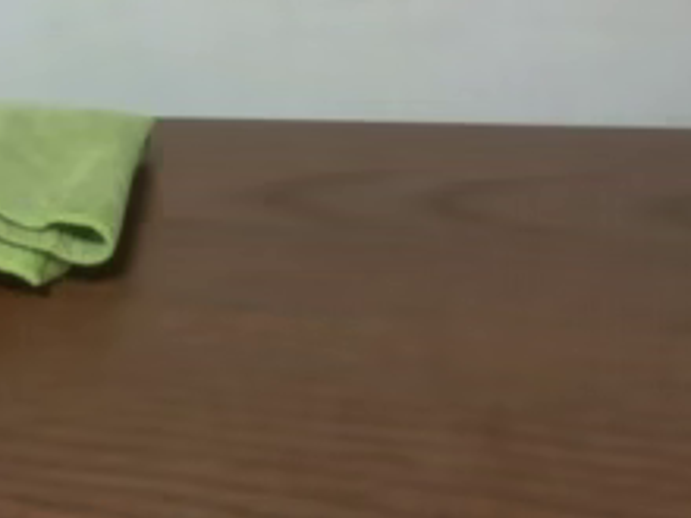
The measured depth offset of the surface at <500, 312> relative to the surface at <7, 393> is 2.6in.
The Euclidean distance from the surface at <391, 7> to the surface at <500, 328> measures 10.0in.
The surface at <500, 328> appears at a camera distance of 17.5in.
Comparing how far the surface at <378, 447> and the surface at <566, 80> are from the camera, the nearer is the surface at <378, 447>.
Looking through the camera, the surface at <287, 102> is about 25.6in away.
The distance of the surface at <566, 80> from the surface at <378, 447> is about 13.6in.
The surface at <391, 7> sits 24.5in from the camera.
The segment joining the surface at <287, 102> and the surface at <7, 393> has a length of 12.6in.
